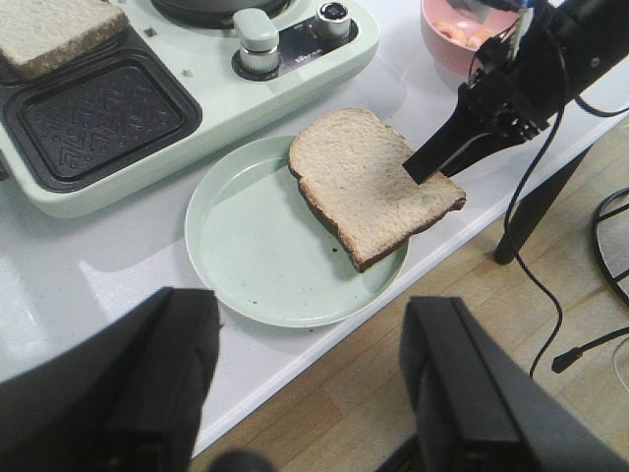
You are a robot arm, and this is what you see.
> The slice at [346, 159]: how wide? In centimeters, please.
My estimate is 10.0 cm.
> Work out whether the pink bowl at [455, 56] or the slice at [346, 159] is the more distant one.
The pink bowl.
